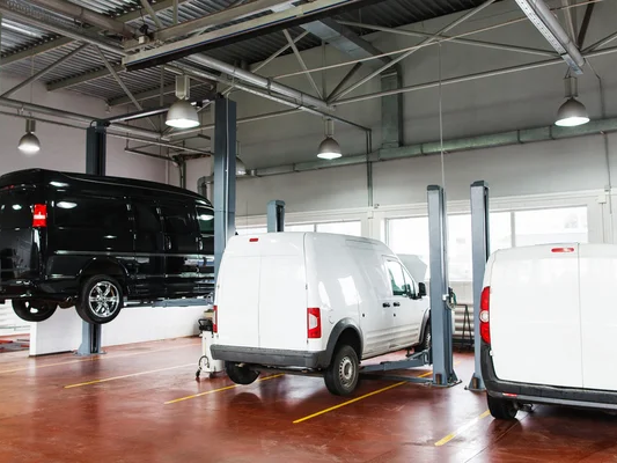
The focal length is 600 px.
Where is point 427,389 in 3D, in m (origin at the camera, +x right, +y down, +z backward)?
(1.63, 2.16, -8.18)

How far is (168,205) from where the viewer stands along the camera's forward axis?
9678 mm

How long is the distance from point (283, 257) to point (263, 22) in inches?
106

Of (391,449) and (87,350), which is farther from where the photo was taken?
(87,350)

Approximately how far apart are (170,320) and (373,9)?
867cm

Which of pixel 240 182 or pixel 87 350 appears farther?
pixel 240 182

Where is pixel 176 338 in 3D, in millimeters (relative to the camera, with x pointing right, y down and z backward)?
(-3249, 2636, -14763)

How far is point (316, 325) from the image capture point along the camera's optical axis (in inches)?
271

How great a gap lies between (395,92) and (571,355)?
25.7ft

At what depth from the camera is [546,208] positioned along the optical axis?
12.6m

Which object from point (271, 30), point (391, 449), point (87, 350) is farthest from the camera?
point (87, 350)

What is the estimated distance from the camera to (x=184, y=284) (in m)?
9.85

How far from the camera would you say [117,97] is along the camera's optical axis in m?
18.2

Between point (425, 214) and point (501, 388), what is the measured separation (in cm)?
858

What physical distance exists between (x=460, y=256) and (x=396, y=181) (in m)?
2.34

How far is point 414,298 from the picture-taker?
9.24 metres

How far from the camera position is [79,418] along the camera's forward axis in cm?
667

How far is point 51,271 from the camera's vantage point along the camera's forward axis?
26.1ft

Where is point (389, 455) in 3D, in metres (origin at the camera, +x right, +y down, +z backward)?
(0.70, 1.94, -5.18)

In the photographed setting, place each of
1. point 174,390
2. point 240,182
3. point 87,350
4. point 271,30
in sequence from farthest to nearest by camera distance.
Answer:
point 240,182
point 87,350
point 174,390
point 271,30

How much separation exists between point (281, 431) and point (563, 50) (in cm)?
715

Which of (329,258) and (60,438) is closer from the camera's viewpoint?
(60,438)

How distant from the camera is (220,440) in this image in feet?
18.8
